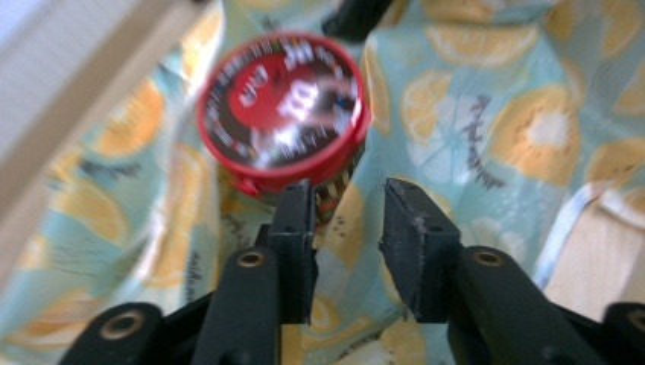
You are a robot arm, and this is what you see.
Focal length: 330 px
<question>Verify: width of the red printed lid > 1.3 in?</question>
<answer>Yes.</answer>
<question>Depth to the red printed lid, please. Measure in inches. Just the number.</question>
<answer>4.7</answer>
